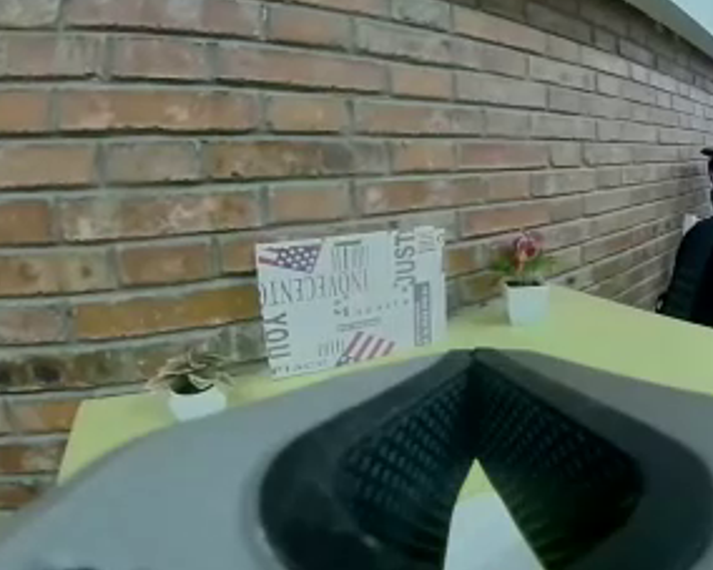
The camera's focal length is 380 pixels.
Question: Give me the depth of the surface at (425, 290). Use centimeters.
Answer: Around 54.4 centimeters.

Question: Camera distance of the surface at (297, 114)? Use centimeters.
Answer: About 46.2 centimeters.

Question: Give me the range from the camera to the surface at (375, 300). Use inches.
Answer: It's roughly 20.7 inches from the lens.

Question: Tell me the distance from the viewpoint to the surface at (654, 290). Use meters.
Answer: 0.991 meters or so.

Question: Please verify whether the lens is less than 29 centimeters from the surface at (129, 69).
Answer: no

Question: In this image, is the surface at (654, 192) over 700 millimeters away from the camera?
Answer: yes

